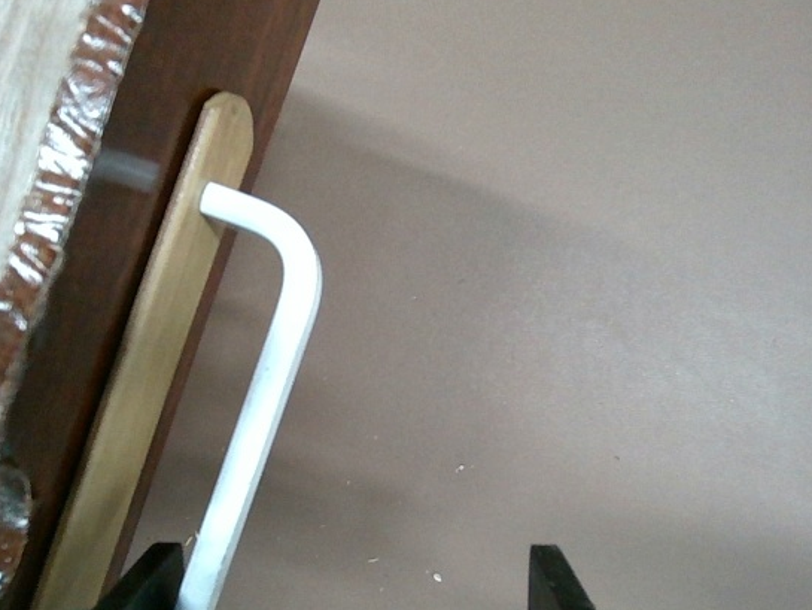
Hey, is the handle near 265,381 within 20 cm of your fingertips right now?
Yes.
